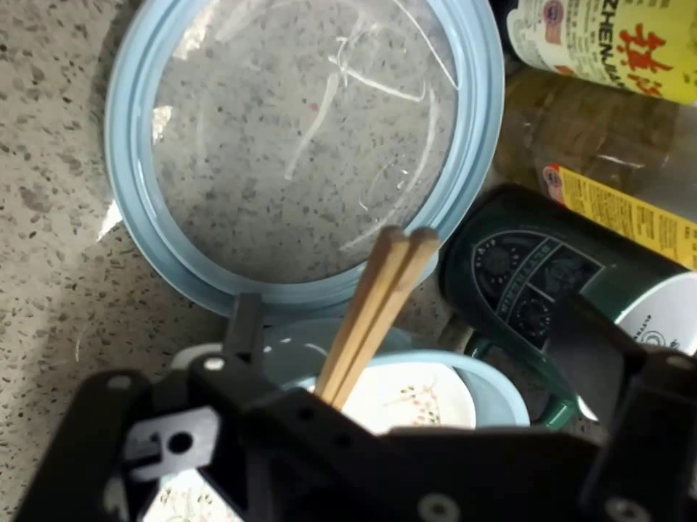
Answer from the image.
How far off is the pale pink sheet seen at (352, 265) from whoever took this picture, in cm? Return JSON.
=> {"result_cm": null}
Which is closest to the camera between the lid seen at (308, 180) and point (19, 143)? Return JSON.
=> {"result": "point (19, 143)"}
For this photo, is point (296, 130) or the white patterned dish seen at (404, 399) closer to the camera? Return JSON.
=> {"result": "point (296, 130)"}
